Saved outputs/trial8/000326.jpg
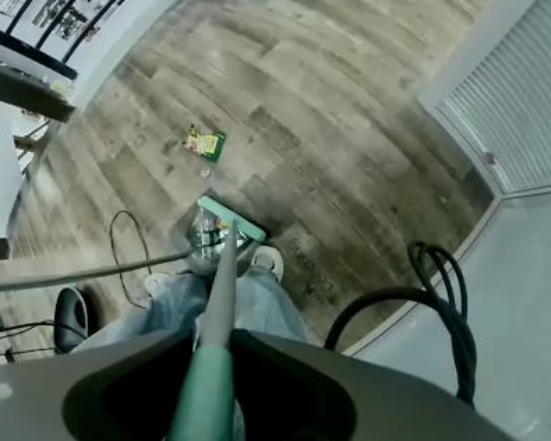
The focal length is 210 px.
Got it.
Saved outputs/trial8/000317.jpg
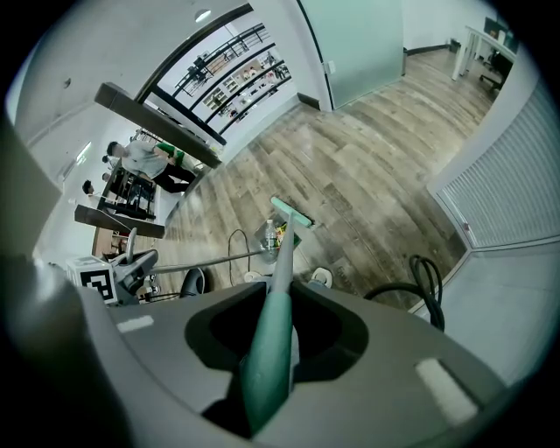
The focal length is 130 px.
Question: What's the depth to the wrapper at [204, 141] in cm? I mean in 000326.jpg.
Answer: 70

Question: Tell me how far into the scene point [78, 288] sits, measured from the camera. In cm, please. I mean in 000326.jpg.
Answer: 78

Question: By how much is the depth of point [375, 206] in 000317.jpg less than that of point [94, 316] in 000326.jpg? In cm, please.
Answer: 15

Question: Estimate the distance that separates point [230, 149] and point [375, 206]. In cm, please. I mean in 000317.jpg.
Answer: 127

